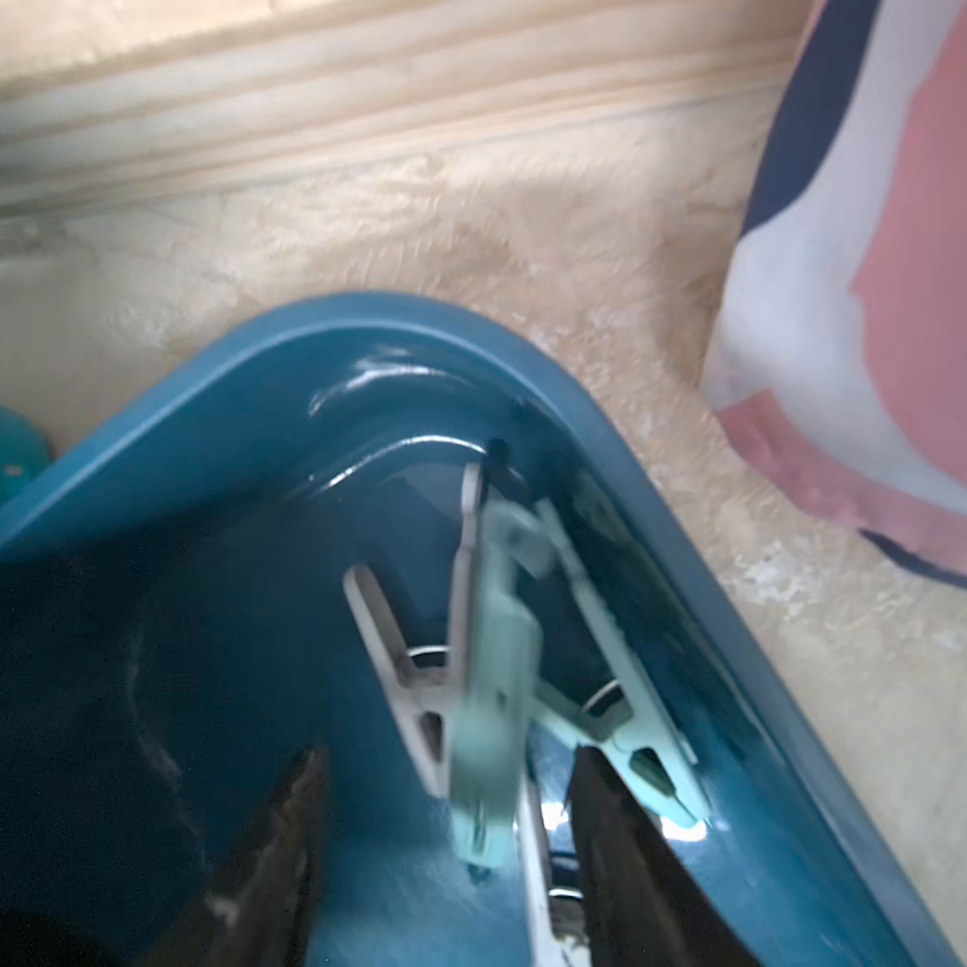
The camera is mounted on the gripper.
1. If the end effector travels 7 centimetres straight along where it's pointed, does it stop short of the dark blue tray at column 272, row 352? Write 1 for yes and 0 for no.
0
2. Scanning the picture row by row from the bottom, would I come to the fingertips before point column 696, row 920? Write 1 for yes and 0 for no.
0.
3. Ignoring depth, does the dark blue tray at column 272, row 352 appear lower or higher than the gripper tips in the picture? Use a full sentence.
In the picture, the dark blue tray at column 272, row 352 appears higher than the gripper tips.
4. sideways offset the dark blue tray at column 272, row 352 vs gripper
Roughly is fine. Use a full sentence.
The left/right gap between the gripper fingers and the dark blue tray at column 272, row 352 measures 3 centimetres left.
